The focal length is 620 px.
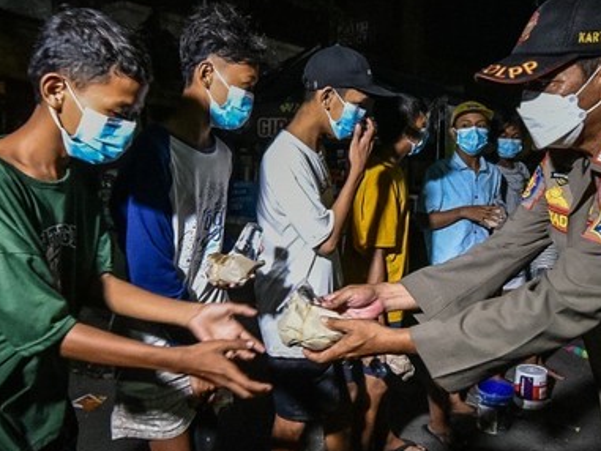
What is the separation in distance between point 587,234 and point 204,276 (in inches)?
57.2

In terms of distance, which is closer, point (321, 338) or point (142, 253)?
point (321, 338)

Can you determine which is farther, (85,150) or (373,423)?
(373,423)

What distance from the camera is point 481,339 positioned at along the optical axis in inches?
66.8

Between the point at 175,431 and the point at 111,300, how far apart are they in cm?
54

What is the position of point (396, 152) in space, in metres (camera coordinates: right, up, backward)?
(0.64, 0.47, -4.00)

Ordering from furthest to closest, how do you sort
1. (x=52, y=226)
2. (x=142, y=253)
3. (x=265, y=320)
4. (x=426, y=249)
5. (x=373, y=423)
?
(x=426, y=249)
(x=373, y=423)
(x=265, y=320)
(x=142, y=253)
(x=52, y=226)

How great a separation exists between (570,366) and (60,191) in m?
4.77

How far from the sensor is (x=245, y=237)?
2722mm

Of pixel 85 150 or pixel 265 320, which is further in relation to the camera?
pixel 265 320

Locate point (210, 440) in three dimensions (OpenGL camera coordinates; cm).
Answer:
(-34, -85, -243)

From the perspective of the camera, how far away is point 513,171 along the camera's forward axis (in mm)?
5326

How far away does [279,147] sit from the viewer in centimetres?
271

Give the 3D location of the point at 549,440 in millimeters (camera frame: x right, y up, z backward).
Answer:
(1670, -1439, -3913)

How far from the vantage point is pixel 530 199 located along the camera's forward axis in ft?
7.44

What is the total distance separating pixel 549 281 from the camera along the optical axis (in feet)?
5.35

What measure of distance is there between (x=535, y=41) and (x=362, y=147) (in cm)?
113

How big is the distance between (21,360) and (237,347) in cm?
56

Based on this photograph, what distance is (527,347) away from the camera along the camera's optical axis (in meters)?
1.65

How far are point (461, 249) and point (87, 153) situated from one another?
2965 mm

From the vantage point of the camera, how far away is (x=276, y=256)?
269cm

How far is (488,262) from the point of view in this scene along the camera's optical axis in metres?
2.26

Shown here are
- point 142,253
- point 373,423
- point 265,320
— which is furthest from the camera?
point 373,423
